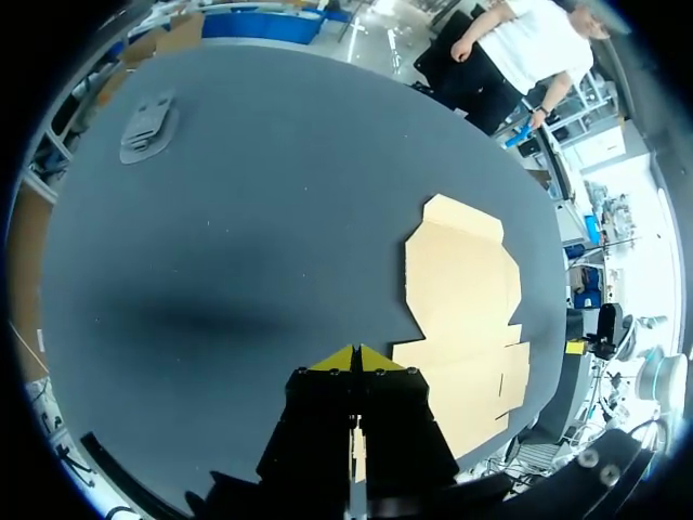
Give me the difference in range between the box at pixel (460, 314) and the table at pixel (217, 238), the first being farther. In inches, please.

3.9

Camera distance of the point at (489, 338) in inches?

11.8

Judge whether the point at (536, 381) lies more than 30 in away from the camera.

no

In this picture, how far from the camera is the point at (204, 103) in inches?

7.1

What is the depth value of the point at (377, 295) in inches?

9.2

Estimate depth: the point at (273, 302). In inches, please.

7.5

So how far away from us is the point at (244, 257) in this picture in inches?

7.3

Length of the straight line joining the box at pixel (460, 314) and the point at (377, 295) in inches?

5.1

